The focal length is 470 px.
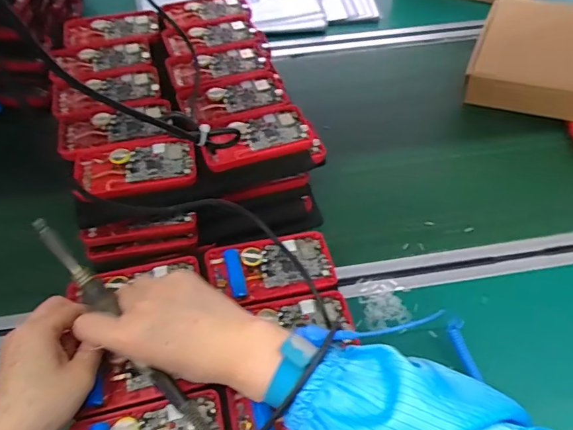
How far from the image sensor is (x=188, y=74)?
57.4cm

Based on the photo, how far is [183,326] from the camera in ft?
1.081

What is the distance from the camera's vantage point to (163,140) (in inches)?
20.05

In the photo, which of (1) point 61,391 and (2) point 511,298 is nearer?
(1) point 61,391

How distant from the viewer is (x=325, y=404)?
295 millimetres

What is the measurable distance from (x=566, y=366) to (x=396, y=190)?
0.311 m

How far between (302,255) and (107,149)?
242 mm

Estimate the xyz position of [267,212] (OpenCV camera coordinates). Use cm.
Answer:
(-2.2, -0.3, 54.6)

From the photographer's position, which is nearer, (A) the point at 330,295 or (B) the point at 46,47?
(A) the point at 330,295

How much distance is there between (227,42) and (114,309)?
39.1 cm

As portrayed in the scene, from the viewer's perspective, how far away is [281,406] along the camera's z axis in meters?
0.306

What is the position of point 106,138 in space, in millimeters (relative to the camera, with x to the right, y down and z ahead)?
(-197, -84, 514)

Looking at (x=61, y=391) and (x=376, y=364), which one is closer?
(x=376, y=364)

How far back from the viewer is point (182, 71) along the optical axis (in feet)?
1.881

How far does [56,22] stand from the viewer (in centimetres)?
66.2

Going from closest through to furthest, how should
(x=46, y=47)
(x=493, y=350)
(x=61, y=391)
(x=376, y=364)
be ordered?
(x=376, y=364) < (x=61, y=391) < (x=493, y=350) < (x=46, y=47)

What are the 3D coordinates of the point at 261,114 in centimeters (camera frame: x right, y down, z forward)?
(-2.9, -11.6, 54.1)

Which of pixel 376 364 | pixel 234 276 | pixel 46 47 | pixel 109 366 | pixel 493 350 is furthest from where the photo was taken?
pixel 46 47

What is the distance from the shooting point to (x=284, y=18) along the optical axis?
0.809 meters

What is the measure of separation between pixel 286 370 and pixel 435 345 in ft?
0.793

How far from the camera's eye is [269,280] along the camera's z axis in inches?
18.01

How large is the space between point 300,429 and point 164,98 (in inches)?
15.50

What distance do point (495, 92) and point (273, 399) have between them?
0.559 meters
